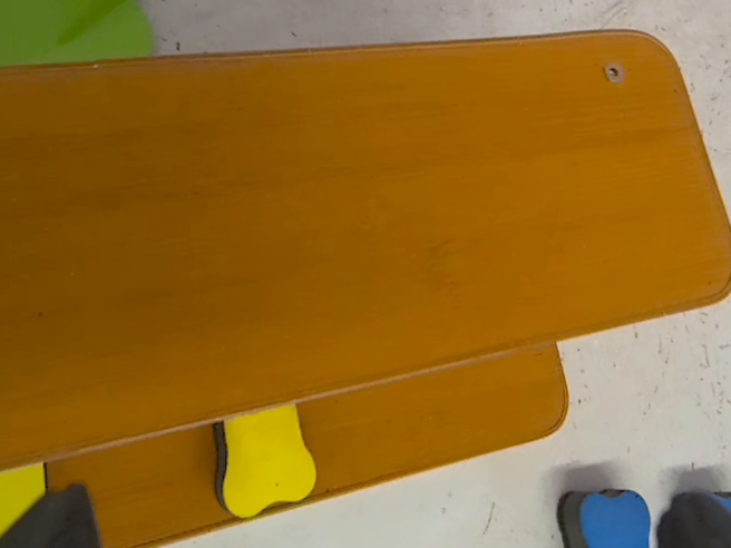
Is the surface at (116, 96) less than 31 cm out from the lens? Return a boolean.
true

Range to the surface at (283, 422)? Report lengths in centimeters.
around 32.5 cm

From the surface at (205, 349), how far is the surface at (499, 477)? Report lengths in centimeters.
around 21.5 cm

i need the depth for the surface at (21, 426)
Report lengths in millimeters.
around 193 mm

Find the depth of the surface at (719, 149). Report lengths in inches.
around 18.2 in

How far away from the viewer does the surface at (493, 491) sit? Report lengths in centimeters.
around 38.0 cm

